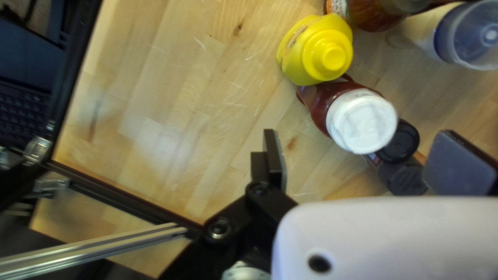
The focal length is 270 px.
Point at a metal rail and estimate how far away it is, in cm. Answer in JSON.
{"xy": [93, 249], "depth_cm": 33.3}
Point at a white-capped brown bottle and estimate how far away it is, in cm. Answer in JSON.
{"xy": [361, 122], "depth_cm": 22.4}
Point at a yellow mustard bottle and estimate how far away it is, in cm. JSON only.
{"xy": [314, 49], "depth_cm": 21.5}
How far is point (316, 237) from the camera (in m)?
0.079
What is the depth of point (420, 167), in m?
0.277
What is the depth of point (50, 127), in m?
0.399
